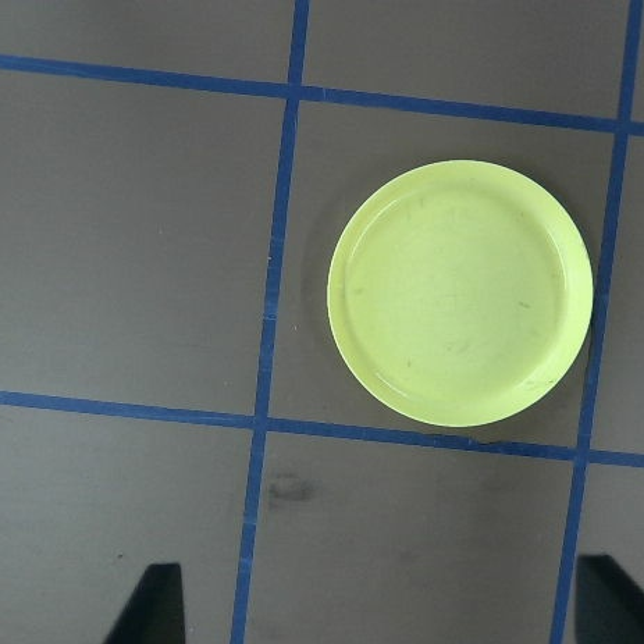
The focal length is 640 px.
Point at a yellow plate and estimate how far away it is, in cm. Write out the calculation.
Pixel: (459, 295)
Endpoints: (366, 387), (554, 199)
Size in pixels = √((554 − 366)² + (387 − 199)²) = 266 px
Physical size ≈ 18.5 cm
Depth = focal length × physical size ÷ size in pixels = 640 × 18.5 ÷ 266 = 44.5 cm
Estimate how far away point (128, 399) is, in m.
0.468
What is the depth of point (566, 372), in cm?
47.0
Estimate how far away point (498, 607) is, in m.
0.483
